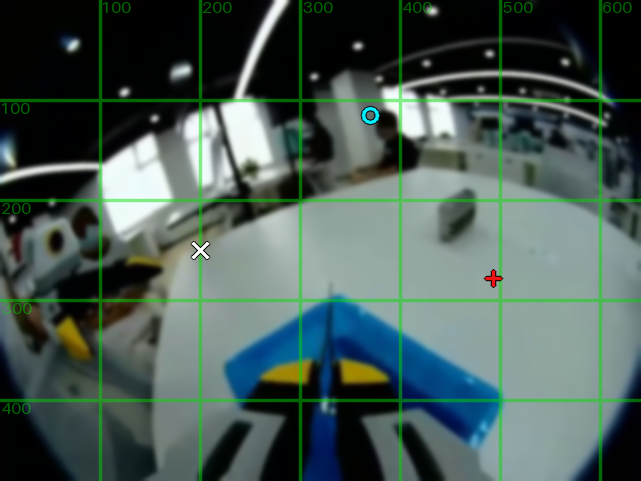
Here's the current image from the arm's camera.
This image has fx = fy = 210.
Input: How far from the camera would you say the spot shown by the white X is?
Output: 56.1 cm
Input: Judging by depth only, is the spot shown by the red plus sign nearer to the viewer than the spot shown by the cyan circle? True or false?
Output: true
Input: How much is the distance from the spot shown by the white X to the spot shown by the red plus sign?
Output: 69.0 cm
